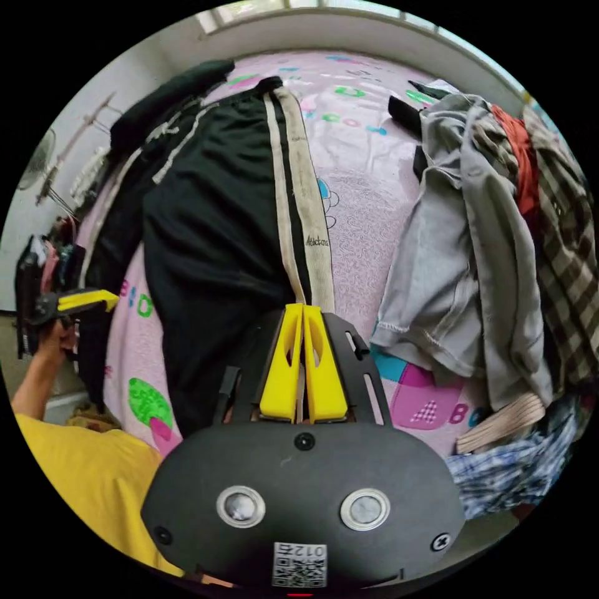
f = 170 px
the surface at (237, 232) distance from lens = 24.1 centimeters
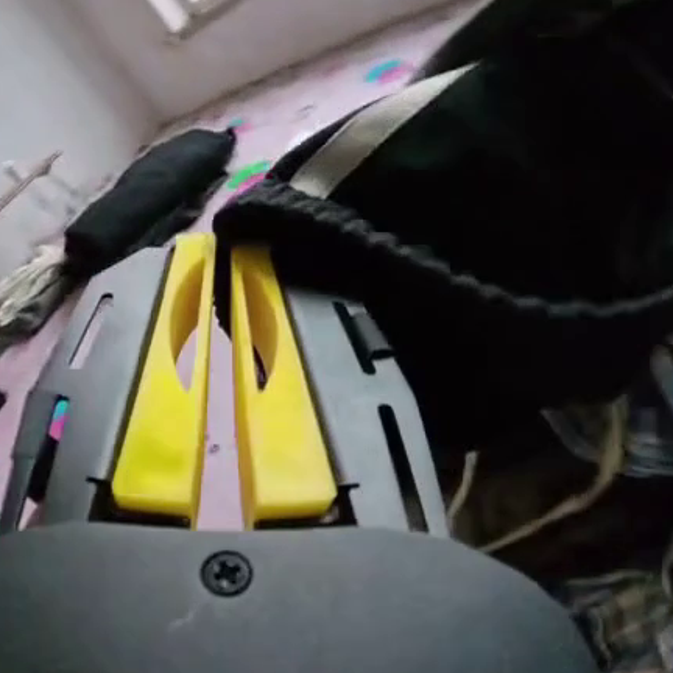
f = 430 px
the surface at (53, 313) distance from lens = 127.3 centimeters
